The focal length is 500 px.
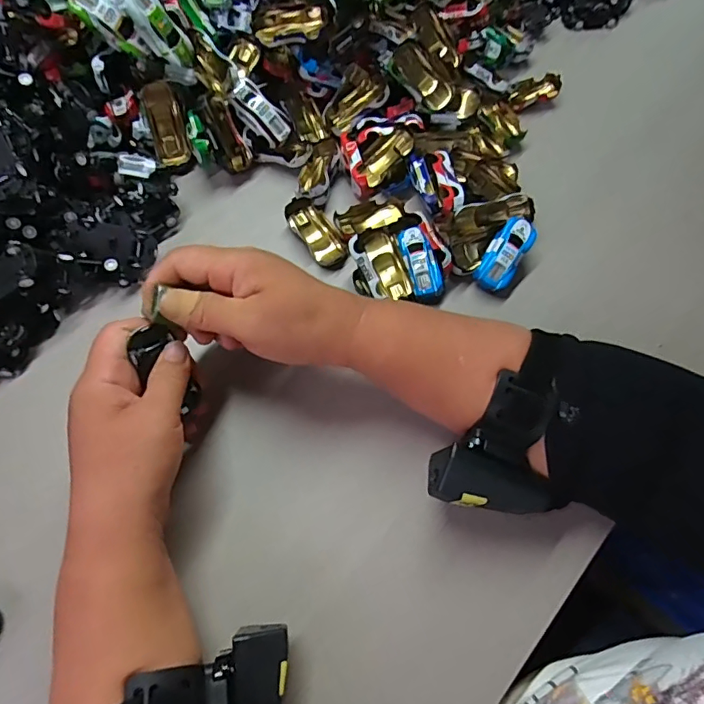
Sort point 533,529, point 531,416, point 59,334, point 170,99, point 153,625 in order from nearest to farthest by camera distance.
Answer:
point 153,625 < point 531,416 < point 533,529 < point 59,334 < point 170,99

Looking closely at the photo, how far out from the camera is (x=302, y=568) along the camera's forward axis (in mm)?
327

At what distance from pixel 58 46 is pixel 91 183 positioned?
115 millimetres

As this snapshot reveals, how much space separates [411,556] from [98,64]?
448 mm

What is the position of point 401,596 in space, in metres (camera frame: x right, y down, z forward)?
(0.032, 0.156, 0.319)

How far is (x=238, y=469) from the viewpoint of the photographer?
1.146 feet

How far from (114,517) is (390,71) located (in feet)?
1.37

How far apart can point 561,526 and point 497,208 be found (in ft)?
0.85

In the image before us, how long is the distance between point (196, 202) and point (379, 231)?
17.0cm

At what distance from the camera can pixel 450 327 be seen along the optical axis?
0.31 metres

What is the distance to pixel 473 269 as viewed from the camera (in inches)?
16.19

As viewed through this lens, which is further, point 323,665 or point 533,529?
point 533,529

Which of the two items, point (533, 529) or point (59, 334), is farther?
point (59, 334)

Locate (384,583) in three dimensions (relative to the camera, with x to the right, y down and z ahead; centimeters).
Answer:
(2.1, 14.9, 32.3)

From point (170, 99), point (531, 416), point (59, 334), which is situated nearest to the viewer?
point (531, 416)

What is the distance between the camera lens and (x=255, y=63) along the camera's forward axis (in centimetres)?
44.9

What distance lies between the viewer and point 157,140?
0.44 metres

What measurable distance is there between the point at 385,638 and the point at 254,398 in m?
0.18

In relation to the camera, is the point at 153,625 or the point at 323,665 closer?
the point at 153,625

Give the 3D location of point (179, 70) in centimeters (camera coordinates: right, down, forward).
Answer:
(-14.4, -23.5, 41.7)

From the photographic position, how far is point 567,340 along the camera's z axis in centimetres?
32.2

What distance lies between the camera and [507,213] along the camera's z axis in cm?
42.9

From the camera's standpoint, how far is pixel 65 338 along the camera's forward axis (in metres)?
0.39
